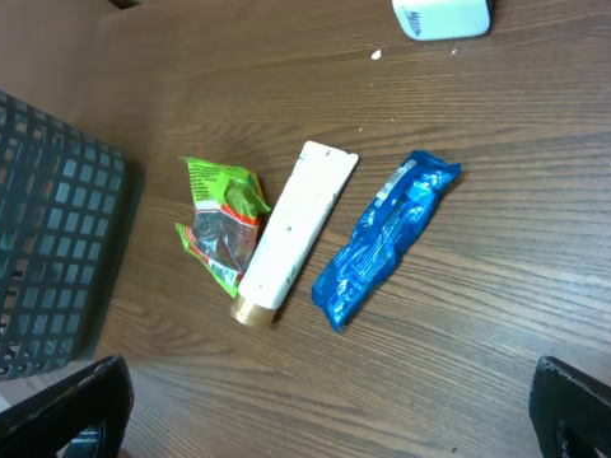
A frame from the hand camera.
The green packet is the target. Which way does the white tube have to move in the image to reach it, right or left?
Options: left | right
left
gripper needs to avoid the gold cap @ x=253, y=316 — move left or right?
Options: left | right
right
On screen, must the gold cap @ x=253, y=316 move down or up to reach the white tube?
Options: up | down
up
For reaching the green packet, does the gold cap @ x=253, y=316 go up or down in the picture?
Options: up | down
up
If the gripper moves 91 centimeters forward, will its fingertips undershoot the green packet?
Options: No | Yes
No
